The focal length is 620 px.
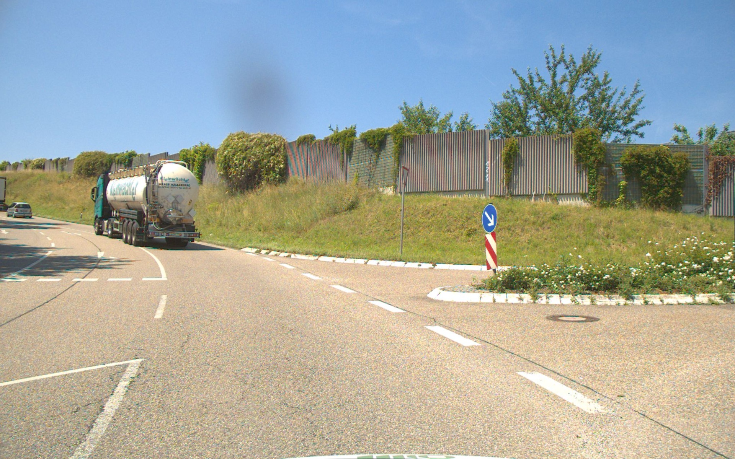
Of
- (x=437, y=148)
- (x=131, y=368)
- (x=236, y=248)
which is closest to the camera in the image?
(x=131, y=368)

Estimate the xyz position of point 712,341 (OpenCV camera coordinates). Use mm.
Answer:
(4318, 1403, 7864)

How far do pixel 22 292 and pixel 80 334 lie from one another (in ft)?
17.2

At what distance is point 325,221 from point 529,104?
486 inches

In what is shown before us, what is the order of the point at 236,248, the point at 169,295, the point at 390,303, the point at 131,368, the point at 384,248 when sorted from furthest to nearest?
1. the point at 236,248
2. the point at 384,248
3. the point at 169,295
4. the point at 390,303
5. the point at 131,368

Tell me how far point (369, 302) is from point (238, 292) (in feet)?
10.2

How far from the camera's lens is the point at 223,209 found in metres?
42.6

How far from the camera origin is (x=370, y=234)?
27808mm

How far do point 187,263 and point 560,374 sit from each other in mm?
15425

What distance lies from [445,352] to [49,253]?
64.3 ft

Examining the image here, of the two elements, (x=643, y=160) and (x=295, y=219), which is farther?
(x=295, y=219)

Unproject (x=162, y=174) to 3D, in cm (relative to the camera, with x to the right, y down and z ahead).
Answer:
(-928, -215, 2724)

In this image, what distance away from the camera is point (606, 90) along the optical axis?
35.4 metres

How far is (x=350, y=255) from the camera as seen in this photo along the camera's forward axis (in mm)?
21966

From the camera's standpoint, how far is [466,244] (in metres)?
25.0

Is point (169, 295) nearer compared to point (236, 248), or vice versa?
point (169, 295)

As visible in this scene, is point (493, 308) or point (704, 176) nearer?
point (493, 308)

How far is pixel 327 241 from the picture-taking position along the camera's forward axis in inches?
1124

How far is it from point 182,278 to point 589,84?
27.1m

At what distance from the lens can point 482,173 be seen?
1210 inches

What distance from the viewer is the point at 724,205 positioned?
91.0ft

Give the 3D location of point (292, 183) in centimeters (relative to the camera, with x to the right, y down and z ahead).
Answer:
(-511, -256, 3889)

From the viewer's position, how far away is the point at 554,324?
931 cm
